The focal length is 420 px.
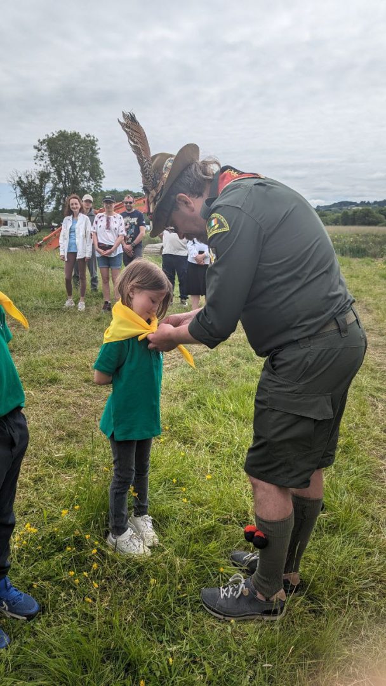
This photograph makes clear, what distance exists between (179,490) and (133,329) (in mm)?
1284

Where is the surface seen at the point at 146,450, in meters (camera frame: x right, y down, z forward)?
(-0.25, 0.59, 2.34)

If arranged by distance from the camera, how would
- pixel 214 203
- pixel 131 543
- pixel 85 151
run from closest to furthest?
pixel 214 203
pixel 131 543
pixel 85 151

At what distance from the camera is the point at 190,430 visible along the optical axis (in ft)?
11.8

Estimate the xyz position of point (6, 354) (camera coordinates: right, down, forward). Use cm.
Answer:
(-80, 5, 180)

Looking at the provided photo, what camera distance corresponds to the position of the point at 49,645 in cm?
173

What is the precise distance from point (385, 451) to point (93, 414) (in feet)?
8.49

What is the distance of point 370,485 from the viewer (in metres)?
2.94

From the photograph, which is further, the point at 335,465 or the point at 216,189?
the point at 335,465

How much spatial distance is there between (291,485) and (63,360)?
4.11 m

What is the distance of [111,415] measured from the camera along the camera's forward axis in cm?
218

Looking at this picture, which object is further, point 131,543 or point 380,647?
point 131,543

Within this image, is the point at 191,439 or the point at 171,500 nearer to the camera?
the point at 171,500

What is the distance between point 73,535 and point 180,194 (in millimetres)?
1873

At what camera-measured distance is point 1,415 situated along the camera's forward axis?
175 cm

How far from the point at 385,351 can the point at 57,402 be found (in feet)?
15.1

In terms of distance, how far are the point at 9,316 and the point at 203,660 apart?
6820mm

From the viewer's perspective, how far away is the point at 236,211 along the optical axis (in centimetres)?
158

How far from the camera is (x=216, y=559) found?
2258mm

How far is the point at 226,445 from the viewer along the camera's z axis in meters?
3.37

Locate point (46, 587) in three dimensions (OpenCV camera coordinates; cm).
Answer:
(-71, 119, 205)

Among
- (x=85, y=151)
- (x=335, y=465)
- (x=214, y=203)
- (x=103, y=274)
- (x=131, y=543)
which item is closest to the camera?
(x=214, y=203)

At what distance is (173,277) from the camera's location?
7.92 metres
